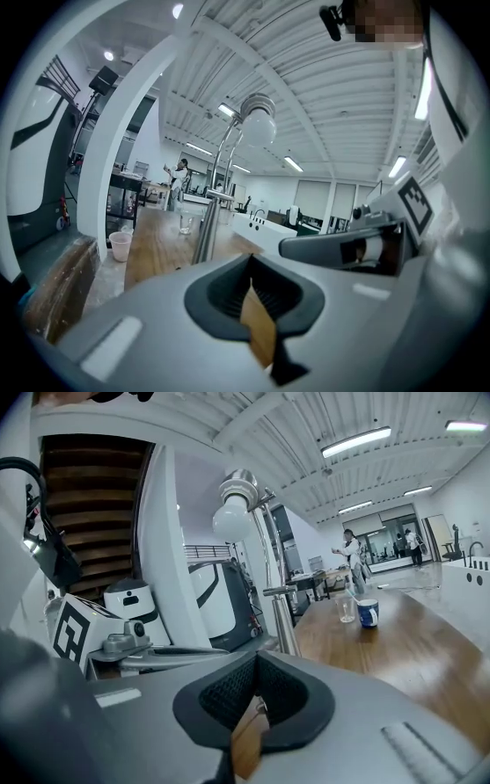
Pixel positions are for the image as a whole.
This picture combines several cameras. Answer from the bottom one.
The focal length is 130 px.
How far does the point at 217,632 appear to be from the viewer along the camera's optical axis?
1323 millimetres

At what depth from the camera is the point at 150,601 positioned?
1338 mm

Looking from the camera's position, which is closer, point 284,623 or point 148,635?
point 284,623

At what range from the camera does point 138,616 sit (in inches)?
45.80

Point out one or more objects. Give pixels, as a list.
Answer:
- bulb [230,520]

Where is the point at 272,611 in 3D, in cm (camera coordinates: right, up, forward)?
(30.2, -26.3, 144.7)

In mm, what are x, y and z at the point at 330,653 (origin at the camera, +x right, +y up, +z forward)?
(250, -200, 327)

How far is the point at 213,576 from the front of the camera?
4.686 feet

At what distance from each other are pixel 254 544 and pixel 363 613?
1264 mm

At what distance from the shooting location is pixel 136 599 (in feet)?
3.891

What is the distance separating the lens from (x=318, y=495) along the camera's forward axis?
2810 millimetres

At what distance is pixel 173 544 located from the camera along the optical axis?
2.993ft

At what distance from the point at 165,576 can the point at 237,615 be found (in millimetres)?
838

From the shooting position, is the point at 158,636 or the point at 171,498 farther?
the point at 158,636

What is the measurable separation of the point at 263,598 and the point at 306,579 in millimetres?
679

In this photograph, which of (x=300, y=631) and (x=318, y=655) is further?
(x=300, y=631)

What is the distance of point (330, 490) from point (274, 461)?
201.3 centimetres

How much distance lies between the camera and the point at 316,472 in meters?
1.891
